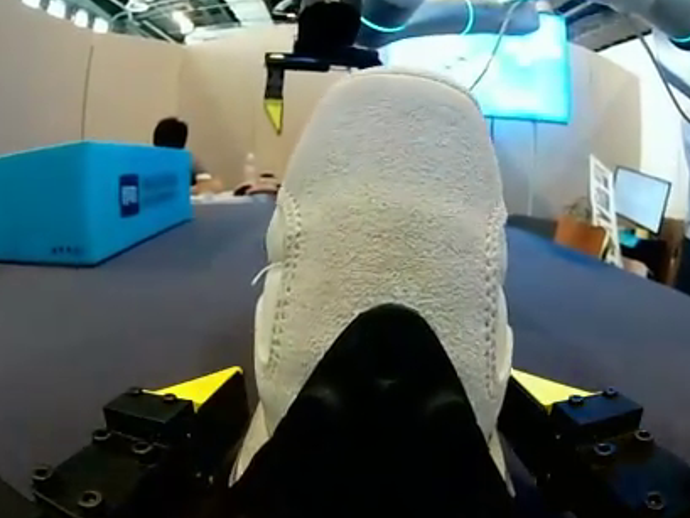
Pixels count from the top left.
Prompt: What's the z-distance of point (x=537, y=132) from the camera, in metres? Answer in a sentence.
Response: The distance between the camera and point (x=537, y=132) comes out to 1.89m.

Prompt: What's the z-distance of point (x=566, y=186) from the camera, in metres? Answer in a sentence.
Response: The distance between the camera and point (x=566, y=186) comes out to 2.00m.

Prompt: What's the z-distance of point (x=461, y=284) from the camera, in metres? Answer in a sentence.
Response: The distance between the camera and point (x=461, y=284) comes out to 0.06m.

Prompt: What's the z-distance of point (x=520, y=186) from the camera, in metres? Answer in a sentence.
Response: The distance between the camera and point (x=520, y=186) comes out to 1.97m.

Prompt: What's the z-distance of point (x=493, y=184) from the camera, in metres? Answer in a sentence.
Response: The distance between the camera and point (x=493, y=184) comes out to 0.07m.

